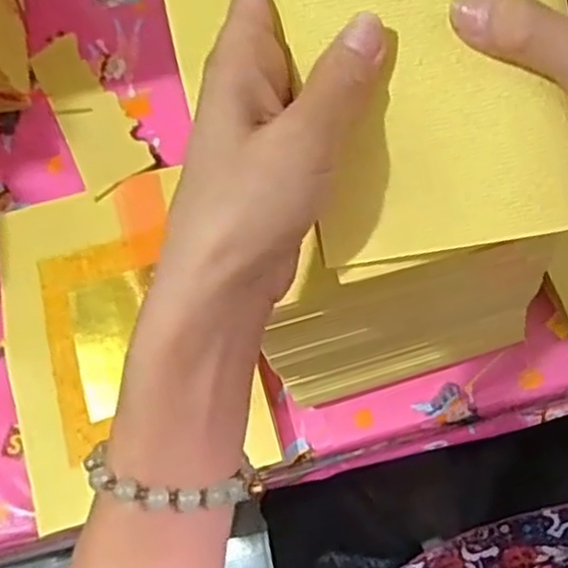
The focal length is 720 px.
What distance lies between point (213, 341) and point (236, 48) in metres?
0.101

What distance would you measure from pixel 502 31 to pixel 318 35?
2.76 inches

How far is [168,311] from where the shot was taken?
9.72 inches

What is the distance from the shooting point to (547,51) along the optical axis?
0.794 feet

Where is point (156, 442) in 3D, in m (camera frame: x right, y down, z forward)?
(-0.041, 0.055, 0.263)

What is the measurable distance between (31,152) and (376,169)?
414 millimetres

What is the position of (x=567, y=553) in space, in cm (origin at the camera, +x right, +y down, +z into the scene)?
(23.8, 22.6, 56.1)

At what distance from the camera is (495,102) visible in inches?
10.30

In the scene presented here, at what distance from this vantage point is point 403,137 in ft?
0.889

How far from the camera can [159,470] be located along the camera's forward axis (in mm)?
266

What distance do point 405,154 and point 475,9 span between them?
58mm

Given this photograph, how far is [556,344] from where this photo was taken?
0.490m

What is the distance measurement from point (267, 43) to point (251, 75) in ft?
0.062

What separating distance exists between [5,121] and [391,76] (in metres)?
0.436

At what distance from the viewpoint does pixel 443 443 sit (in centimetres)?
53.5

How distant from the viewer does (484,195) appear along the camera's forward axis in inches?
10.55

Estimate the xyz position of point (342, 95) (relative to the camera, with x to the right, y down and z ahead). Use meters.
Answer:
(0.022, -0.065, 0.249)

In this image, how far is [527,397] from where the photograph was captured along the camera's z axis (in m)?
0.483
